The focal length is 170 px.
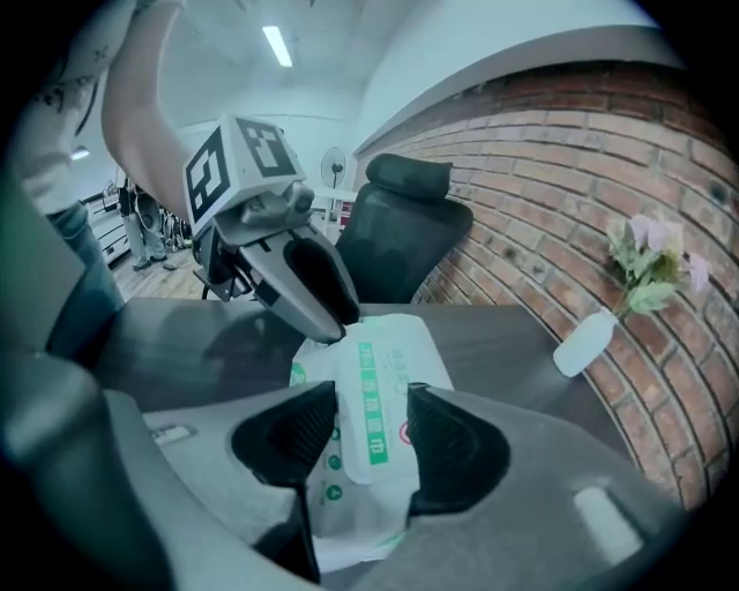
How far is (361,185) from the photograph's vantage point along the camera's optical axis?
2.572 metres

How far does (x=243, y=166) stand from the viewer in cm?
7.8

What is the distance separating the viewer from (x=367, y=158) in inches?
88.12

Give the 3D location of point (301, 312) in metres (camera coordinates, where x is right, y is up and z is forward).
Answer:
(-0.050, -0.012, 0.120)

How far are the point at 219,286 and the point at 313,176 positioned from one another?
4.056 m

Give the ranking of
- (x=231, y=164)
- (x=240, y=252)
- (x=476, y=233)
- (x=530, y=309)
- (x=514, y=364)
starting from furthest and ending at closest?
(x=476, y=233) > (x=530, y=309) > (x=514, y=364) > (x=240, y=252) > (x=231, y=164)

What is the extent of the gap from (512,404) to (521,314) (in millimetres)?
262

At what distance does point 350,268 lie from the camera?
73.0cm

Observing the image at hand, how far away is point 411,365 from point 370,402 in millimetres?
44

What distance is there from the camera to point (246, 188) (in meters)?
0.080

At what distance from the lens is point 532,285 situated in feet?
1.130

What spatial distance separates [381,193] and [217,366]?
746 millimetres

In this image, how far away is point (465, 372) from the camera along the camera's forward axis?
0.184 metres

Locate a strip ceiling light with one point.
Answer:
[277,45]

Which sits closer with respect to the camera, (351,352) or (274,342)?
(351,352)

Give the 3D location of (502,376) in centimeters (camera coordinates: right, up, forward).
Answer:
(17.1, -10.6, 18.4)

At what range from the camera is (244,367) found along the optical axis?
13.9 centimetres

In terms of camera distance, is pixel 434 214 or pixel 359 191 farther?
pixel 359 191
